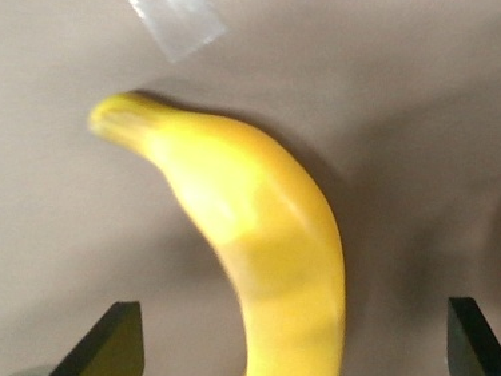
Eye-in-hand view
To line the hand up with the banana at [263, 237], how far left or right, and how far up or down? Left 1.0 cm, then up 2.5 cm.
